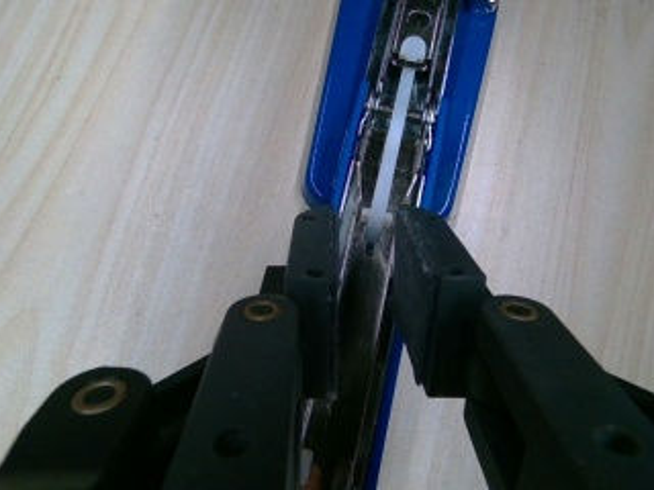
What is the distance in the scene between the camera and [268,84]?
16.1 centimetres

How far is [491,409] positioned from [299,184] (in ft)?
0.327

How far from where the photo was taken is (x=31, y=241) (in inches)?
5.73

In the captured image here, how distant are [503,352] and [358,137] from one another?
0.065 m

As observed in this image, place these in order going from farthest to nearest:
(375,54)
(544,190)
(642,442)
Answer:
(544,190)
(375,54)
(642,442)

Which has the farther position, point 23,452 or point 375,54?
point 375,54

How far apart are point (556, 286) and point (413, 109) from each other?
0.253 feet

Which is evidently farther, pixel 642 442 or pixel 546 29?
pixel 546 29

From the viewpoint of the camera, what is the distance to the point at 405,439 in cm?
13.2

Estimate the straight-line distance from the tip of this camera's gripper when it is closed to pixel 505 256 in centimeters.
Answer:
5.9

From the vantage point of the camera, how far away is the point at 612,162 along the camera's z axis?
15.6 centimetres

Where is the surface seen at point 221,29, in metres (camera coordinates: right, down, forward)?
(-0.040, -0.081, 0.167)

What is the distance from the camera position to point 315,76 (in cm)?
16.3

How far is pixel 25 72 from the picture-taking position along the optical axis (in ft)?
0.529

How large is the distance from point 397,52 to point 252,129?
57 mm

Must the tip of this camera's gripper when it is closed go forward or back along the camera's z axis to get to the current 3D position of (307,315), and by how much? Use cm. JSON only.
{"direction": "back", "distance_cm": 3.4}

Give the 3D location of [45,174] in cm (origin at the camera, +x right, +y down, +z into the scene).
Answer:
(-9.5, -2.4, 15.2)

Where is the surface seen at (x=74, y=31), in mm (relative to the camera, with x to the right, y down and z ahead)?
(-94, -80, 166)

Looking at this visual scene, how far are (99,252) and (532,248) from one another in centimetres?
14.3

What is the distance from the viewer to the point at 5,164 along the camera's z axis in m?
0.152

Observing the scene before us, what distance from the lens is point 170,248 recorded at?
146mm

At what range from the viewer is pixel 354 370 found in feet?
0.323

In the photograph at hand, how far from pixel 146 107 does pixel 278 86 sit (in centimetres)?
4.8

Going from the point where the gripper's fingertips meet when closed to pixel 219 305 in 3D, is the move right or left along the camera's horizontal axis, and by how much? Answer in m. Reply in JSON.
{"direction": "left", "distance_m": 0.046}

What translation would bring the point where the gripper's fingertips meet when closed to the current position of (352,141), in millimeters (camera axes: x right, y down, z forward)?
(-6, -28, 0)

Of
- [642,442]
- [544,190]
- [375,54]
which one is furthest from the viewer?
[544,190]

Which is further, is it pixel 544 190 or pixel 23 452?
pixel 544 190
